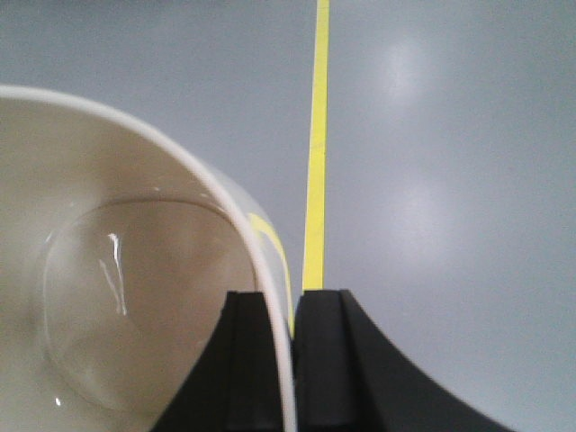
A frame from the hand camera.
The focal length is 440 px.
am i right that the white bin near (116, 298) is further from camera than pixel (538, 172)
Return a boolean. false
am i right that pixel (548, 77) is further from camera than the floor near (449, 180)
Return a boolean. true
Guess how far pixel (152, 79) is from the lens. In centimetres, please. It's about 175.7 cm away.
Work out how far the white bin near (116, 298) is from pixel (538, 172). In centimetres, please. Around 143.6 cm, point to point.
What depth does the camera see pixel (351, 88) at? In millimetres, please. Somewhere near 1665 mm.
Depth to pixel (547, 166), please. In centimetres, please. It's roughly 137.8 cm from the lens.
